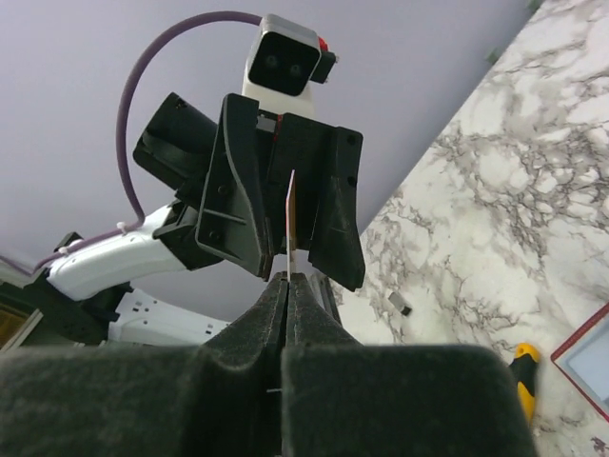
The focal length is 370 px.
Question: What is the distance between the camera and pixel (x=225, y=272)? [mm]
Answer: ~842mm.

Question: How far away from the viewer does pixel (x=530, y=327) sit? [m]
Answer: ~0.360m.

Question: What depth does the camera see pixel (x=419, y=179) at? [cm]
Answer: ~67.6cm.

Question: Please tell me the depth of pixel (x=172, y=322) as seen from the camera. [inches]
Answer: ~19.8in.

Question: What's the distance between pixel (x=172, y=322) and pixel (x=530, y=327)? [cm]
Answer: ~42.6cm.

